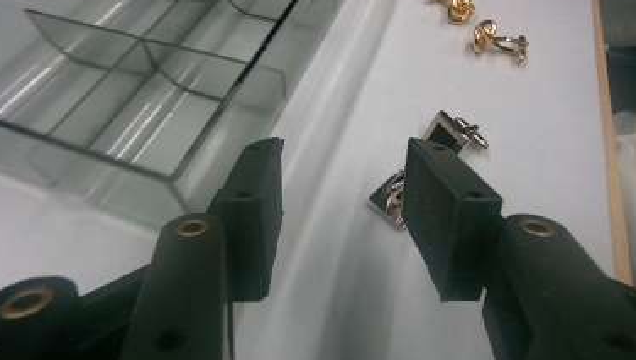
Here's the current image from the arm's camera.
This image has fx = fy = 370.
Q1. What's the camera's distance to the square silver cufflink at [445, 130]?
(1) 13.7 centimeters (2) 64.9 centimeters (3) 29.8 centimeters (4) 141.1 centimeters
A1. (1) 13.7 centimeters

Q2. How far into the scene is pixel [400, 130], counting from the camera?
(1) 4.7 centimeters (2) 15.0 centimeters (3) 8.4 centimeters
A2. (2) 15.0 centimeters

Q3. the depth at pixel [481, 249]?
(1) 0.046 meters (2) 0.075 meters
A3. (2) 0.075 meters

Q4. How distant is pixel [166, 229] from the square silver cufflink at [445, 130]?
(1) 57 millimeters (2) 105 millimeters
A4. (2) 105 millimeters

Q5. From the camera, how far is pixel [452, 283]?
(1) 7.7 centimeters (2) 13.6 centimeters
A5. (1) 7.7 centimeters

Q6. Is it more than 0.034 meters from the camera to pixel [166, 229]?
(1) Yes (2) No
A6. (1) Yes

